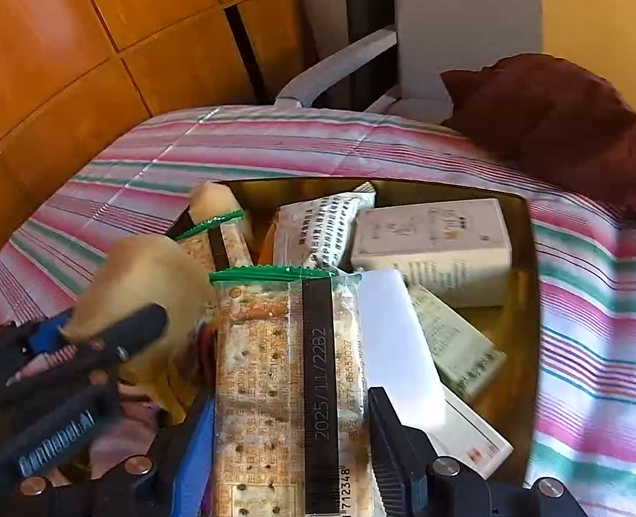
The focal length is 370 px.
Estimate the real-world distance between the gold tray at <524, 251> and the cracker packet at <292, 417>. 7.4 inches
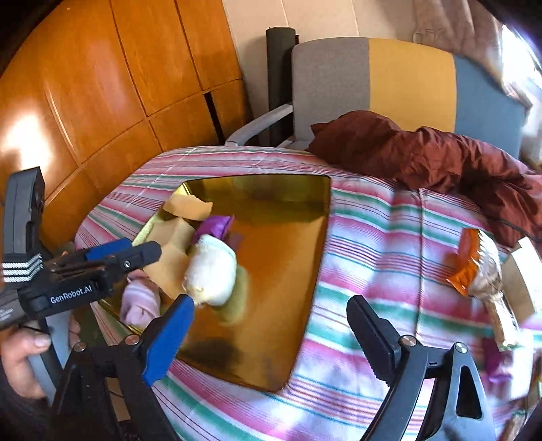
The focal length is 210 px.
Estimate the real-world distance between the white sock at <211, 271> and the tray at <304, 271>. 4.3 inches
